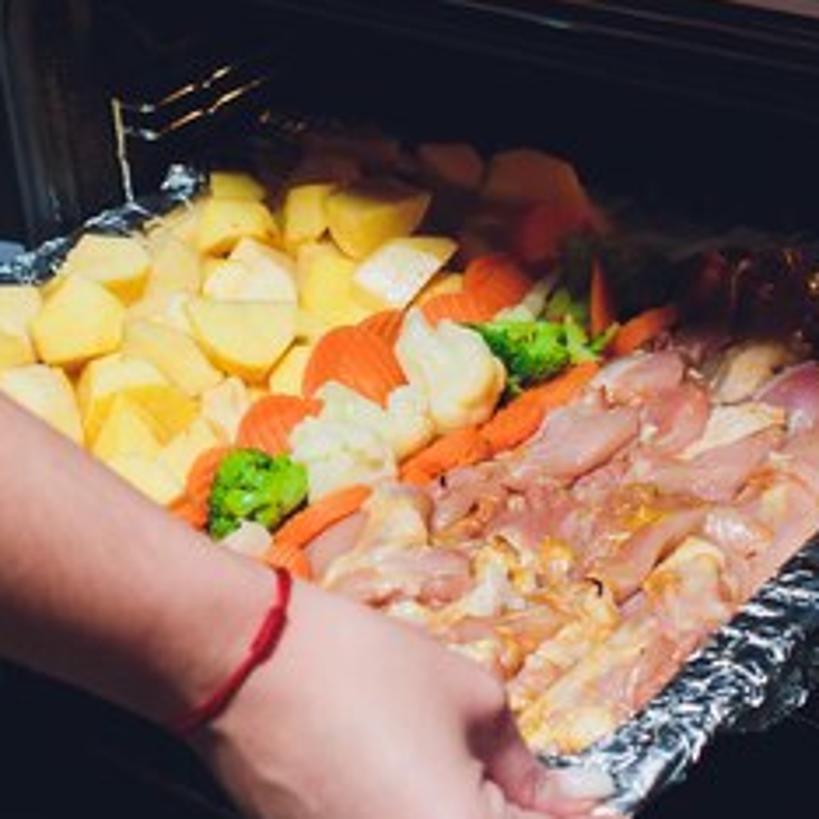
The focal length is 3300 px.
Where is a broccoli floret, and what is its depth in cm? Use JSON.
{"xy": [537, 348], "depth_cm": 144.4}
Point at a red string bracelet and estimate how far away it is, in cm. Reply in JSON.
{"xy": [239, 666], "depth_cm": 108.1}
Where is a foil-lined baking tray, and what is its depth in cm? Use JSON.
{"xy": [750, 642], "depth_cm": 120.1}
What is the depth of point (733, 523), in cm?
129.7
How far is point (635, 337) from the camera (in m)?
1.452
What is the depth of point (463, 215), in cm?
156.0
